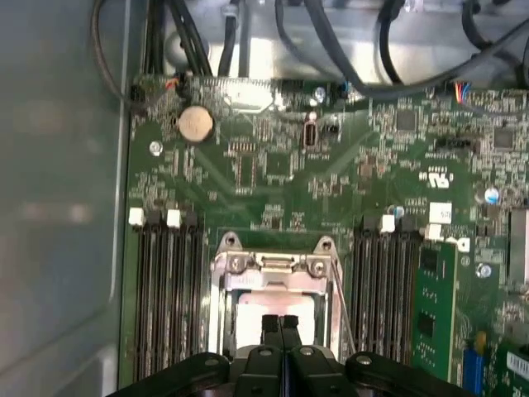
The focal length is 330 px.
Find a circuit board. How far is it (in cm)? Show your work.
Position in the image: (414, 182)
Opposite edges: (127, 230), (510, 240)
Apparent span = √((510 − 127)² + (240 − 230)²) = 383 px
Real span ≈ 22.4 cm
Distance from the camera = focal length × real span / apparent span = 330 × 22.4 / 383 = 19.3 cm
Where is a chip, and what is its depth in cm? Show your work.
Position in the image: (504, 136)
Opposite edges: (503, 127), (503, 149)
Apparent span = 149 − 127 = 22 px
Real span ≈ 1.3 cm
Distance from the camera = focal length × real span / apparent span = 330 × 1.3 / 22 = 19.5 cm
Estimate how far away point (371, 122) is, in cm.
19.2
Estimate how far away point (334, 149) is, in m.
0.192
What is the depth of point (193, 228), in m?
0.178
